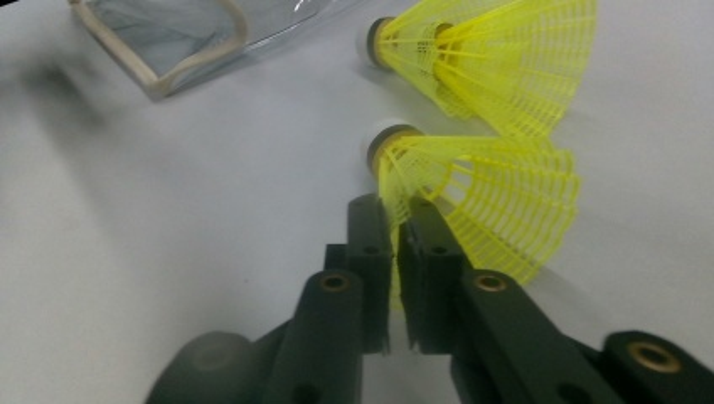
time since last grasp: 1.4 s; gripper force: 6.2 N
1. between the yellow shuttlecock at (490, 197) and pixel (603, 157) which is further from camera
Pixel (603, 157) is the farther one.
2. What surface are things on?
A plain whitish surface.
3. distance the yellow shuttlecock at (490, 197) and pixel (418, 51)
That's roughly 3.2 inches.
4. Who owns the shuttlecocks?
Can't tell from the photo.
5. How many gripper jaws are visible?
Two.
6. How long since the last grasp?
1.4 s.
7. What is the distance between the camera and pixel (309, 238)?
Looks like 5.9 inches.
